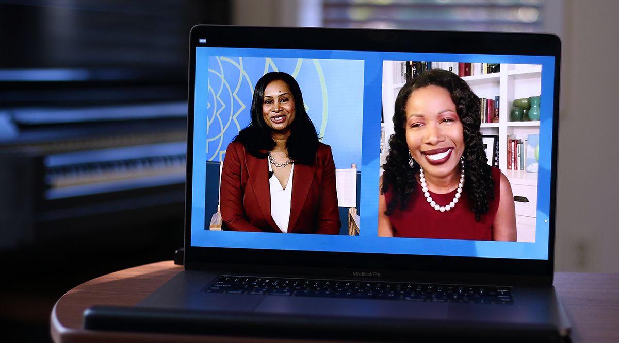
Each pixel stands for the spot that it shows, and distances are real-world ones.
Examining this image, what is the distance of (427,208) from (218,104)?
0.31m

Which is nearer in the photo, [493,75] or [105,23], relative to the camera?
[493,75]

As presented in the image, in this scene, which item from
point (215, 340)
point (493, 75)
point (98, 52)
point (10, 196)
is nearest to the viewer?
point (215, 340)

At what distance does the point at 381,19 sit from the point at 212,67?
1600 millimetres

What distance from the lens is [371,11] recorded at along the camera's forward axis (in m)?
2.34

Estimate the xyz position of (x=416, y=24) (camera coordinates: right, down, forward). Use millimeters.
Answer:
(392, -540, 2318)

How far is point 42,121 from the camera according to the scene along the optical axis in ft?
5.72

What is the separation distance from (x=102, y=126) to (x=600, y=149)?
5.37 feet

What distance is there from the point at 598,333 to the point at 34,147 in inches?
57.3

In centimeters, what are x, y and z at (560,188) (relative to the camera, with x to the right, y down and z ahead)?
(87, 6, 220)

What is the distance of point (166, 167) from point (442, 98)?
54.7 inches

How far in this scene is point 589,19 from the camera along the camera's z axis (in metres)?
2.13

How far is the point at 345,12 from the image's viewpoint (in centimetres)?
236

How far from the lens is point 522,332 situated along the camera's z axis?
1.82 feet

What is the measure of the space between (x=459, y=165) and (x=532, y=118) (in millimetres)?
109

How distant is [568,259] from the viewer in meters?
2.21

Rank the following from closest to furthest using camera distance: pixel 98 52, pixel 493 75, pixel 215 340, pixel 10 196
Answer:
pixel 215 340 < pixel 493 75 < pixel 10 196 < pixel 98 52

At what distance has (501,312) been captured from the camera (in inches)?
26.8

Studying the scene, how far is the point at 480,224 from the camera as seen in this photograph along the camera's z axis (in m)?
0.82

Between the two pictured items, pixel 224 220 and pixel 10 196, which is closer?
pixel 224 220

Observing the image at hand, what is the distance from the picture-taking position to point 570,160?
2.17 m

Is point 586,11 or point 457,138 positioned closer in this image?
point 457,138

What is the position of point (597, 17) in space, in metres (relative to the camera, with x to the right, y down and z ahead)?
(0.97, -0.52, 2.13)
